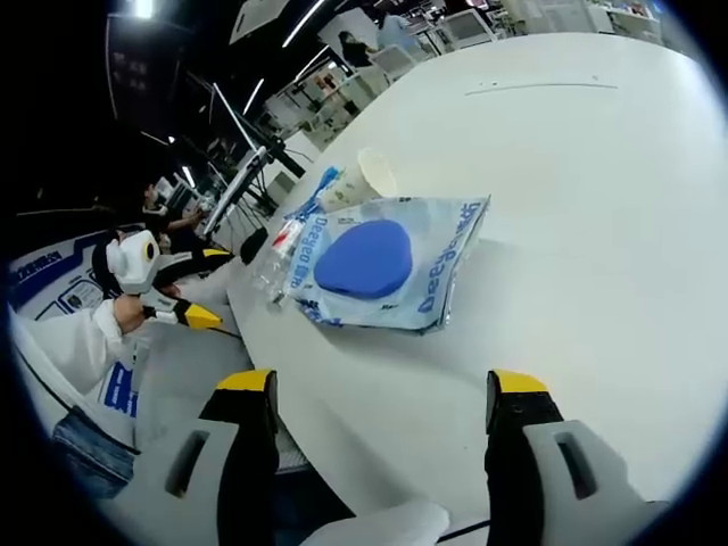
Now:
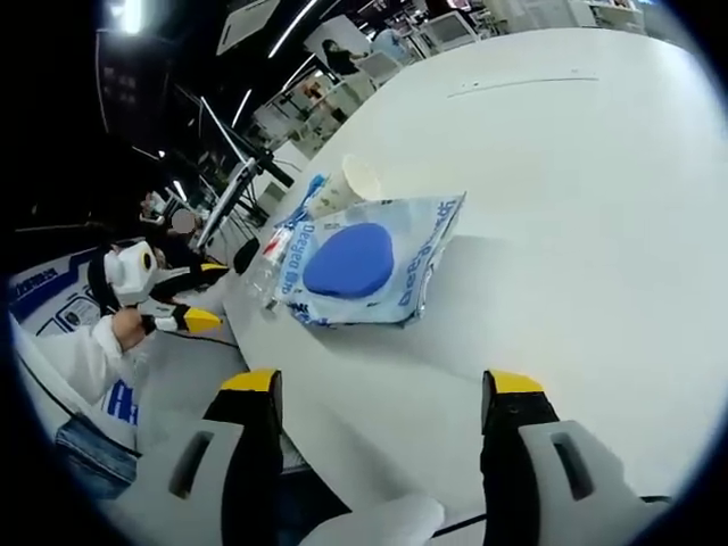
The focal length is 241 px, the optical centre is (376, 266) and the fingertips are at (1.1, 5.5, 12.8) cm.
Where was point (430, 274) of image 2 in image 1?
[455, 282]
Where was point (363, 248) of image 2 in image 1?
[379, 246]
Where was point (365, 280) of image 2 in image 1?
[382, 281]
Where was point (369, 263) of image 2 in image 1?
[385, 262]
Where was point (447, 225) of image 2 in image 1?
[472, 229]
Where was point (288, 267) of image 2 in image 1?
[298, 261]
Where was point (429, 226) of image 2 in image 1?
[450, 229]
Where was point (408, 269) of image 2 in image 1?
[431, 273]
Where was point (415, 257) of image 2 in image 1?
[438, 261]
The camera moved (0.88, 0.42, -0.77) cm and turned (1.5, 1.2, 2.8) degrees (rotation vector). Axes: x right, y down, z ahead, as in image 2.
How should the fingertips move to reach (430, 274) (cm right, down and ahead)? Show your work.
Same point in image 1: (455, 282)
Lens distortion: too large to triangulate
Depth by eye ~ 12.7 cm
Right of the camera = (x - centre x) * depth / focal length = (430 - 376) * 12.7 / 241 = 2.8 cm
Down from the camera = (y - centre y) * depth / focal length = (274 - 266) * 12.7 / 241 = 0.4 cm
From the fingertips = (right, down, depth) - fingertips = (2.8, 0.4, 12.7) - (1.1, 5.5, 12.8) = (1.7, -5.1, -0.1) cm
Would closing now pinch that exact spot? no
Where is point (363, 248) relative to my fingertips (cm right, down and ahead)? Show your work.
Same point in image 1: (379, 246)
Lens distortion: small
Without the rotation = (379, 246) rotated by (-1.5, -1.2, -2.8) degrees = (373, 252)
Disparity in x = 373 - 363 = 10 px
Pixels from centre = 373 - 376 = -3 px
Depth = (focal length * move right - pixels from centre * move ahead) / disparity = (241 * 0.88 - (-3) * (-0.77)) / 10 = (212.08 - 2.31) / 10 = 209.77 / 10 = 21.0 cm
Right of the camera = (x - centre x) * depth / focal length = (363 - 376) * 21.0 / 241 = -1.1 cm
Down from the camera = (y - centre y) * depth / focal length = (248 - 266) * 21.0 / 241 = -1.6 cm
From the fingertips = (right, down, depth) - fingertips = (-1.1, -1.6, 21.0) - (1.1, 5.5, 12.8) = (-2.2, -7.1, 8.2) cm
Would closing now pinch that exact spot? no
